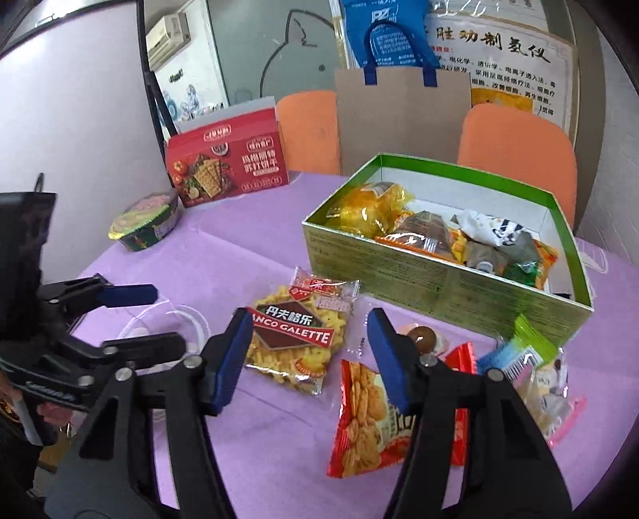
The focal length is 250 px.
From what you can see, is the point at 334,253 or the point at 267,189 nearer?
the point at 334,253

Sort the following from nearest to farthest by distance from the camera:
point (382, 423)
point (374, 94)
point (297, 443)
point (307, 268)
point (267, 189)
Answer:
point (382, 423)
point (297, 443)
point (307, 268)
point (267, 189)
point (374, 94)

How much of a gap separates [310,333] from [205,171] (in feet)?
1.25

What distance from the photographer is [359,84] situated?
60.5 cm

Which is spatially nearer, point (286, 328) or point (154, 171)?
point (286, 328)

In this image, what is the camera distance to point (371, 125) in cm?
66.4

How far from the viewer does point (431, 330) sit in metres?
0.17

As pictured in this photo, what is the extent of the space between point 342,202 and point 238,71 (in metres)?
1.39

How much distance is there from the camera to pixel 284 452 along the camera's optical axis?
131 millimetres

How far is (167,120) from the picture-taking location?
1.771 feet

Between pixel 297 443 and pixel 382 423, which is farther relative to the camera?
pixel 297 443

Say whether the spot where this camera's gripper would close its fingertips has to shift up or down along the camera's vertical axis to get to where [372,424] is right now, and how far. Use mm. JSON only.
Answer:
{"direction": "down", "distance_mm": 65}

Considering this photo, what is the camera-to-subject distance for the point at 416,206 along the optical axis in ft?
1.10

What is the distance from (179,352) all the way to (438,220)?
21.8 centimetres

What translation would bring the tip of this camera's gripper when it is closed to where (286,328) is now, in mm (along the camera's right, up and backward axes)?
(-18, -24, -54)

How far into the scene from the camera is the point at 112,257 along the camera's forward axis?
377 millimetres

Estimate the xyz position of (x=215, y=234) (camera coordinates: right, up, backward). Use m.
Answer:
(-0.144, 0.026, -0.363)

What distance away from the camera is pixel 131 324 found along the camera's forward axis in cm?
24.2

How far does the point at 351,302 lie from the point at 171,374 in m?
0.17

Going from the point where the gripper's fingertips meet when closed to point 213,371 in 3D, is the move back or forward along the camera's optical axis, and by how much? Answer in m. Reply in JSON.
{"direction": "back", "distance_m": 0.060}

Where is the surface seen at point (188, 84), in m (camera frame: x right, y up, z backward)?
(-0.914, 1.270, -1.384)

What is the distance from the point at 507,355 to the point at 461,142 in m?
0.55

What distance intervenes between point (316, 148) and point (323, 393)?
2.712 feet

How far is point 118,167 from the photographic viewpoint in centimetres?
51.2

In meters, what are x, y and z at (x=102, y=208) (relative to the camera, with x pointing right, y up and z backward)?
(-0.575, 0.119, -0.499)

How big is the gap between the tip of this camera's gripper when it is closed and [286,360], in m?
0.06

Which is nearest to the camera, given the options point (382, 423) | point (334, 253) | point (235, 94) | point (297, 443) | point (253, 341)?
point (382, 423)
